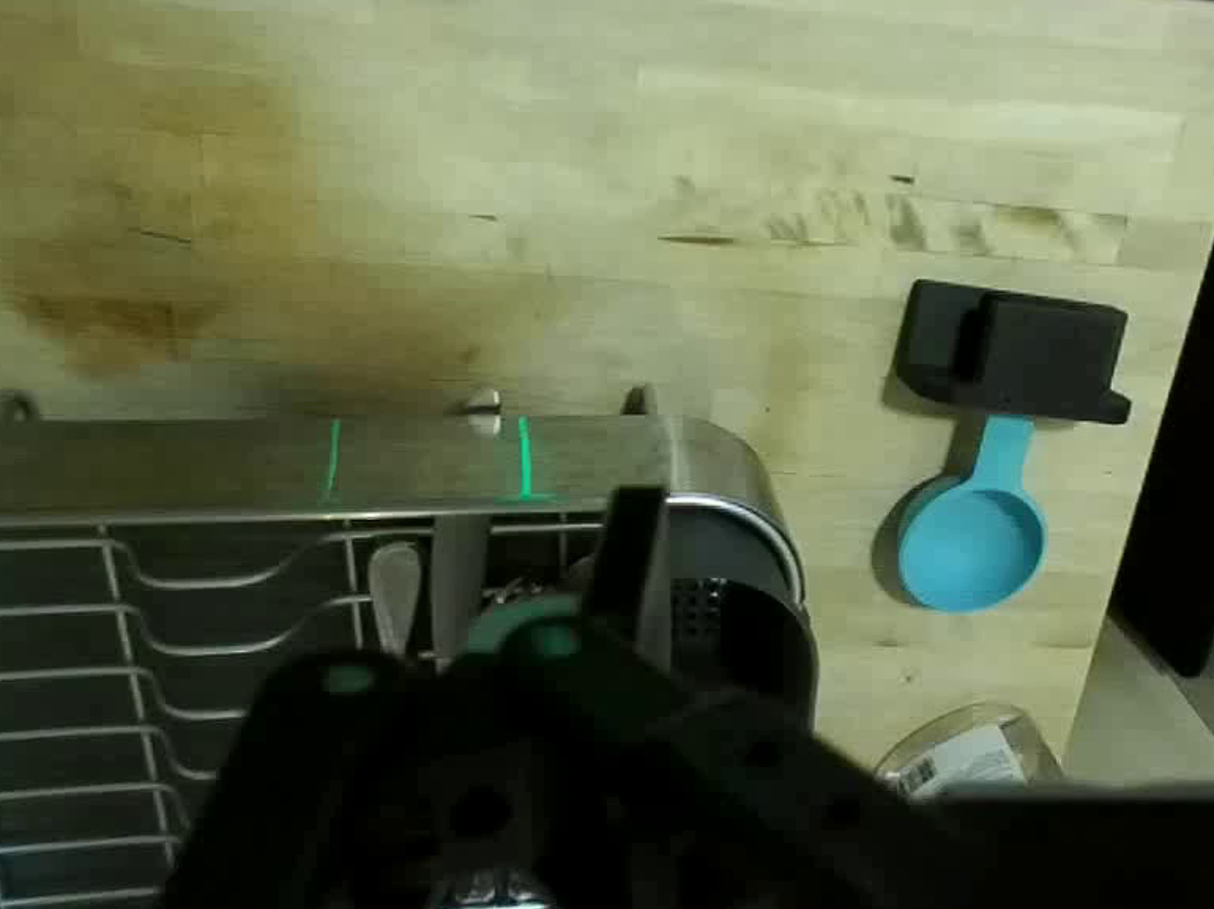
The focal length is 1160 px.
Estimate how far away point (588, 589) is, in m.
0.13
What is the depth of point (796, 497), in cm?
55.2
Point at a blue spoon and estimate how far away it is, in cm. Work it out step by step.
Position in the image: (973, 525)
Edge pixels: (902, 523), (1036, 505)
Size in pixels = √((1036 - 902)² + (523 - 505)²) = 135 px
Actual size ≈ 6.3 cm
Distance = focal length × actual size / size in pixels = 1160 × 6.3 / 135 = 54.1 cm
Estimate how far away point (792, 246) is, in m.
0.50
